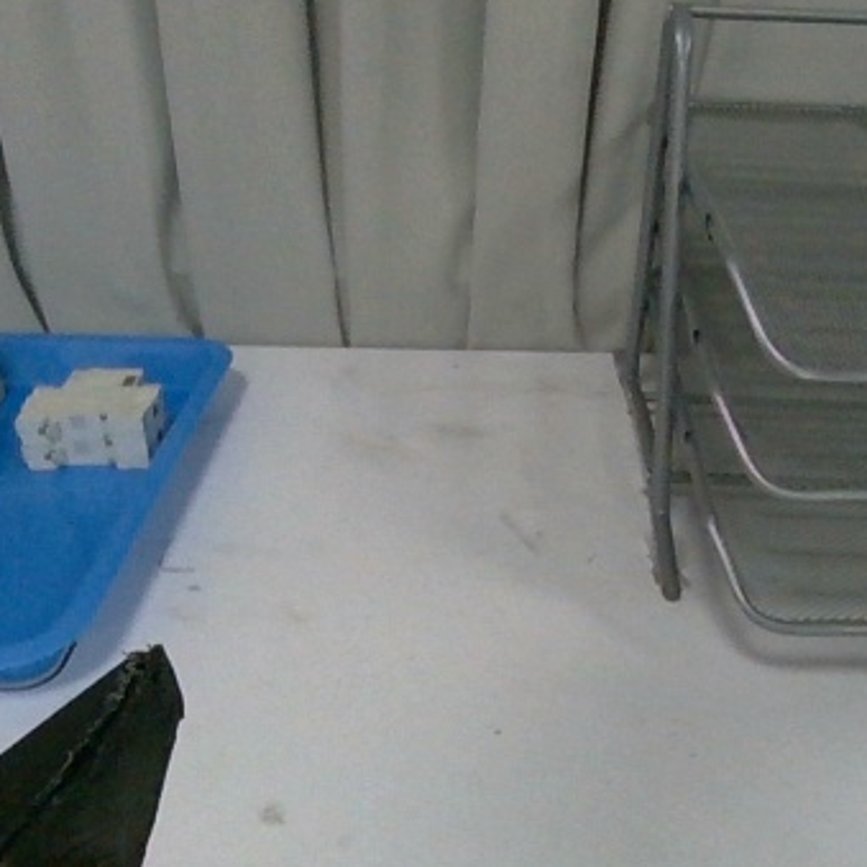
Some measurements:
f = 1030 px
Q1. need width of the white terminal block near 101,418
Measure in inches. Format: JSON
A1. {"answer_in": 3.3}

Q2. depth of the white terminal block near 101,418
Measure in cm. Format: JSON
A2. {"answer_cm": 60.3}

